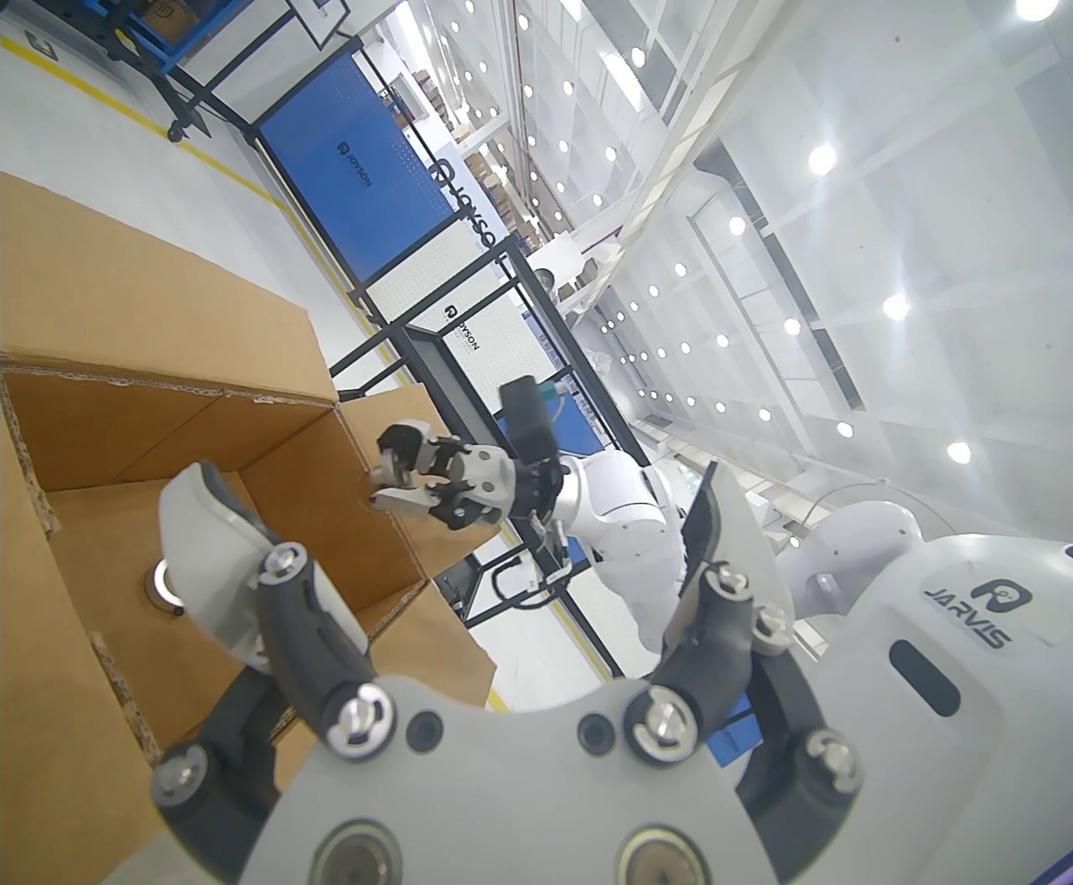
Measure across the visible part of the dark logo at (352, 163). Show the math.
Actual span ≈ 38.3 cm
Opposite edges: (339, 143), (367, 187)
Span in the image = √((367 − 339)² + (187 − 143)²) = 52 px
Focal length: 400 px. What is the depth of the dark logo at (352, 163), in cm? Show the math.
Distance = focal length × actual span / span in the image = 400 × 38.3 / 52 = 294.6 cm
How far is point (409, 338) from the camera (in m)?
0.940
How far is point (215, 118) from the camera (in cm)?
251.8
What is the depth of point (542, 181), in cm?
555.4
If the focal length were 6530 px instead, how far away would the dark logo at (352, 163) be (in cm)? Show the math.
Distance = focal length × actual span / span in the image = 6530 × 38.3 / 52 = 4809.6 cm
